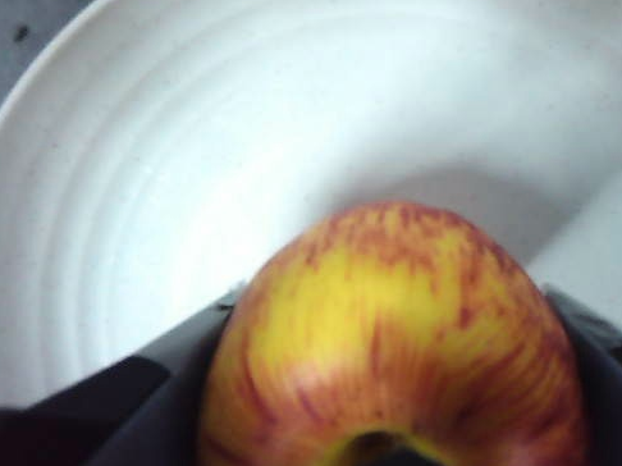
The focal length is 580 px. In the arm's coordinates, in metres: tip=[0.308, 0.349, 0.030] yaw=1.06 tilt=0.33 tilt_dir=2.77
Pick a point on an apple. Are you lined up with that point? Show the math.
Apple: at (392, 400)
Where the gripper would land: (394, 303)
Gap right in the picture ≈ 0.002 m
Gap up in the picture ≈ 0.000 m
Picture right, in the arm's axes = (cos(yaw), sin(yaw)) = (cos(1.06), sin(1.06)) = (0.489, 0.872)
Picture up, in the arm's axes = (-sin(yaw), cos(yaw)) = (-0.872, 0.489)
Move = gap right × picture right + gap up × picture up = 0.002 × (0.489, 0.872) + 0.000 × (-0.872, 0.489) = (0.001, 0.002) m
Goal = tip + move = (0.308, 0.349) + (0.001, 0.002) = (0.309, 0.351) m
Length of the move = √(0.001² + 0.002²) = 0.002 m
Lined up (within 0.02 m)? 0.002 < 0.02, so yes
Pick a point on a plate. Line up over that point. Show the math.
Plate: at (233, 78)
Where the gripper would land: (394, 303)
Gap right in the picture ≈ -0.037 m
Gap up in the picture ≈ 0.052 m
Picture right, in the arm's axes = (cos(yaw), sin(yaw)) = (cos(1.06), sin(1.06)) = (0.489, 0.872)
Picture up, in the arm's axes = (-sin(yaw), cos(yaw)) = (-0.872, 0.489)
Move = gap right × picture right + gap up × picture up = -0.037 × (0.489, 0.872) + 0.052 × (-0.872, 0.489) = (-0.063, -0.007) m
Goal = tip + move = (0.308, 0.349) + (-0.063, -0.007) = (0.245, 0.342) m
Length of the move = √((-0.063)² + (-0.007)²) = 0.063 m
Already lined up (within 0.02 m)? 0.063 ≥ 0.02, so no
